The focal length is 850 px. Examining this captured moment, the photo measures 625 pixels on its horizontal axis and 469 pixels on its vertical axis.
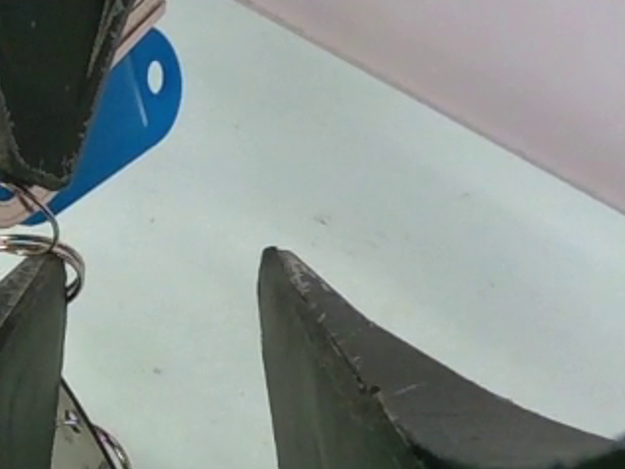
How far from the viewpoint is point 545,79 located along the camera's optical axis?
0.743 m

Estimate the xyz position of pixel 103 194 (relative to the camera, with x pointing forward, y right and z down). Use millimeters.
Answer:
(539, -136, -26)

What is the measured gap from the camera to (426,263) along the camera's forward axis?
2.009 ft

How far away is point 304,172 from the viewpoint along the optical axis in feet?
2.031

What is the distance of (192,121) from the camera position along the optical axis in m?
0.607

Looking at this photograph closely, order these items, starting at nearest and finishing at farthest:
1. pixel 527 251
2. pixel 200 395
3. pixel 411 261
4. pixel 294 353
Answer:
pixel 294 353 < pixel 200 395 < pixel 411 261 < pixel 527 251

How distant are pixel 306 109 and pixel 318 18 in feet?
0.503

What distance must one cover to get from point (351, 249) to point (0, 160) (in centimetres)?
48.7

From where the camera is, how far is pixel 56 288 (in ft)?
0.411

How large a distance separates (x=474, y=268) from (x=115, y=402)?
28.2 centimetres

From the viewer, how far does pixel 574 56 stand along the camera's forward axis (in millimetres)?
720

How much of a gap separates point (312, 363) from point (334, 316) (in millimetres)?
12

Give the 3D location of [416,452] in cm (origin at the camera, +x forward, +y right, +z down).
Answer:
(6.8, 0.7, 1.6)

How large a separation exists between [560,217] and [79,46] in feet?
2.025

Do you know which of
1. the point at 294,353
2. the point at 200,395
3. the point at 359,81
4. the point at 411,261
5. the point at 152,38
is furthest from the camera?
the point at 359,81

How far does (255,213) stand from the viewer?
1.902 feet

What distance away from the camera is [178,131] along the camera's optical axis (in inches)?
23.46

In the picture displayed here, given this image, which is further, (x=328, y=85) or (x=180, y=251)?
(x=328, y=85)

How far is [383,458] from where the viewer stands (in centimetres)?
7.2

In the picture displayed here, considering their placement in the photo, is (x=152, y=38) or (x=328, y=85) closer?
(x=152, y=38)

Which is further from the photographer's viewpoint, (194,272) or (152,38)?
(194,272)

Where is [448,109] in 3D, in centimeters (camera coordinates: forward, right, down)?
(79.5, 12.0, -11.5)

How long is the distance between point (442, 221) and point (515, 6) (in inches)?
7.80
